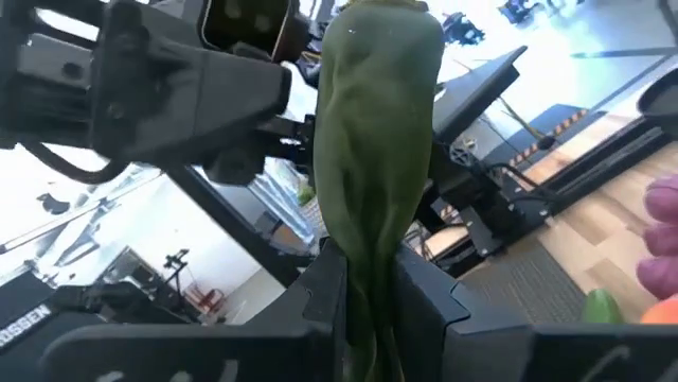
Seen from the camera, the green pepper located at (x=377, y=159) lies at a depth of 9.2 cm.
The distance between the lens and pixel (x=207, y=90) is 11.9 cm.
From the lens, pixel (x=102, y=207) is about 450.9 cm away.
